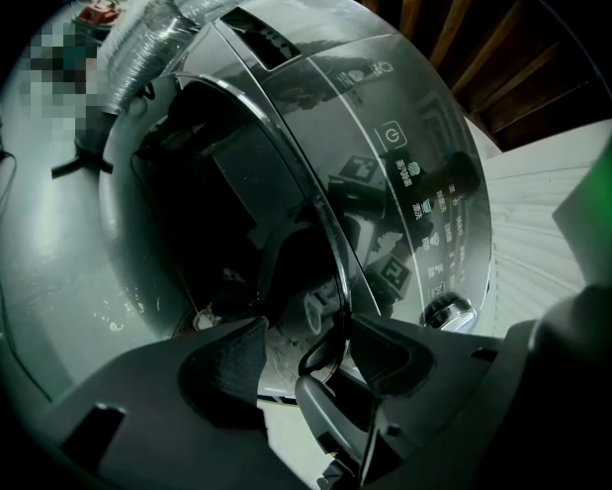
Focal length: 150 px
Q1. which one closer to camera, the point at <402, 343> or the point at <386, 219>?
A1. The point at <402, 343>

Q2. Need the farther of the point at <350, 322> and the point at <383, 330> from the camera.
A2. The point at <350, 322>

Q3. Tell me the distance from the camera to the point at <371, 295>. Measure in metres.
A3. Approx. 0.121 m

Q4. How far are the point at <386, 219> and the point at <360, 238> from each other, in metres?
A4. Approx. 0.023 m

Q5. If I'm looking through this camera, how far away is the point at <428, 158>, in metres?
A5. Approx. 0.077 m

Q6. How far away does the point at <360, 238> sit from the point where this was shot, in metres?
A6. Approx. 0.106 m

